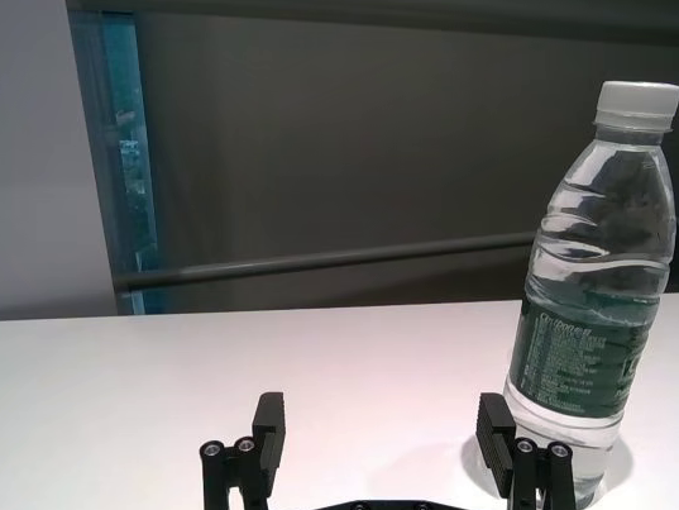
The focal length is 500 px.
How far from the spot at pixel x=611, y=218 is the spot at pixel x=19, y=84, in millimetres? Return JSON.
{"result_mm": 517}
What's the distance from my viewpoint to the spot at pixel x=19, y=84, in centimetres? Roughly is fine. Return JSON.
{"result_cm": 48}
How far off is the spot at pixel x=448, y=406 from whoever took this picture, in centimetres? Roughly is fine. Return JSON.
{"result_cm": 37}
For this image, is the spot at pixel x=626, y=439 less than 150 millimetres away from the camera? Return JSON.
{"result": false}
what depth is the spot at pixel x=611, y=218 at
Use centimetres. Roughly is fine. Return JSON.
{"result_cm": 22}
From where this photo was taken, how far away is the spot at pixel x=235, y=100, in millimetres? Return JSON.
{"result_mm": 822}
